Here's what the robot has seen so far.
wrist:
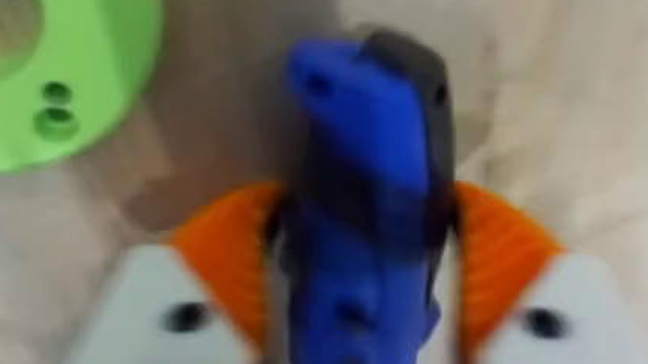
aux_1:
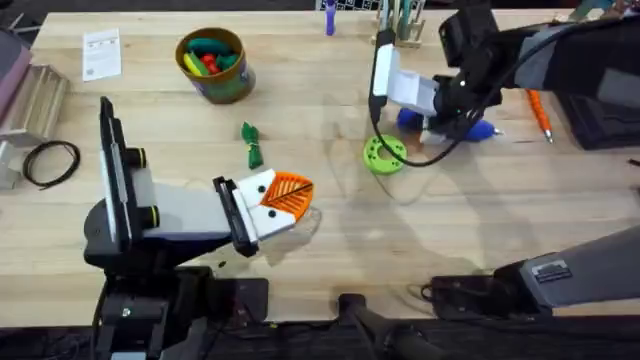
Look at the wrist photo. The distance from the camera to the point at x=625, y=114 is 9 in.
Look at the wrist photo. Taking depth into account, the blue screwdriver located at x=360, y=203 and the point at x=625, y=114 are 5 in apart.
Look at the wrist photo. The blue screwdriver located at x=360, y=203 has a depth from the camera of 7 in.
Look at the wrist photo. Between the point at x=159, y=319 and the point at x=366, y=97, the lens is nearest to the point at x=159, y=319.
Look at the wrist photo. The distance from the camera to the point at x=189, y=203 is 8 in.
